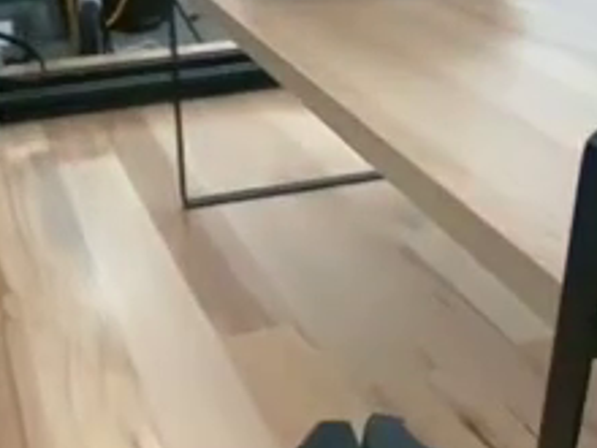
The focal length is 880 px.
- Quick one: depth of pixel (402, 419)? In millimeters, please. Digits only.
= 363
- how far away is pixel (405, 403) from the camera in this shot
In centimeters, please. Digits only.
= 37
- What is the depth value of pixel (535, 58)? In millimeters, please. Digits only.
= 328
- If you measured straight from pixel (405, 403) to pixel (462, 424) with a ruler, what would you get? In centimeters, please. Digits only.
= 3
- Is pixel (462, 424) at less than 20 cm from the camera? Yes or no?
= No
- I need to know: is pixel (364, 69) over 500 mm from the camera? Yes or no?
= No
